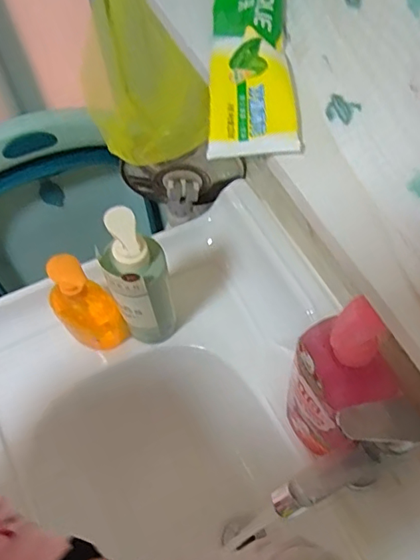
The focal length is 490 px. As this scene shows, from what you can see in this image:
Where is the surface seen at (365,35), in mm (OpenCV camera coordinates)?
(95, -143, 322)

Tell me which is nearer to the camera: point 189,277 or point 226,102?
point 226,102

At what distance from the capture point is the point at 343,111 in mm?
334

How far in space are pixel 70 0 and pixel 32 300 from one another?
0.499 meters

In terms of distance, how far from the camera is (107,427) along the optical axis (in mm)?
664

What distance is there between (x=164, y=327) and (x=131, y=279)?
139mm

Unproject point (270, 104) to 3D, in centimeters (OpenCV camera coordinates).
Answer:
(4.1, -11.0, 34.3)

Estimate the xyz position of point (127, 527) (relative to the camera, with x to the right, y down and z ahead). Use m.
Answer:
(-0.111, 0.330, 0.618)

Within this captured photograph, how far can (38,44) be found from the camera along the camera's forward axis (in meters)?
0.914

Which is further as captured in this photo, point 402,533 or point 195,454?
point 195,454

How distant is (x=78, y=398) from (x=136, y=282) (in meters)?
0.240

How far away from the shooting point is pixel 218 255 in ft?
2.342

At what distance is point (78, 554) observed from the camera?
329mm

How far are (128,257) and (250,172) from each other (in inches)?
10.79

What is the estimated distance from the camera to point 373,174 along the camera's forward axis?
0.304 m

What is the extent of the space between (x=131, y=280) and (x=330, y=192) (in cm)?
25.1

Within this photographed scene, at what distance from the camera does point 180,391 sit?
665 mm

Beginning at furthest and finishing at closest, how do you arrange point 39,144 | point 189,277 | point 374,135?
point 39,144 → point 189,277 → point 374,135

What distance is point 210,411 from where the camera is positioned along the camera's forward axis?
658 mm

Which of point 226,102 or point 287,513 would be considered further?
point 287,513

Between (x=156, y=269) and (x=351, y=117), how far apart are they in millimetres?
273

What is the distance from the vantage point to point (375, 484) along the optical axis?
52.4 centimetres

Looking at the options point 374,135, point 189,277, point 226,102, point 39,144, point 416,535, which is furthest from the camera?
point 39,144
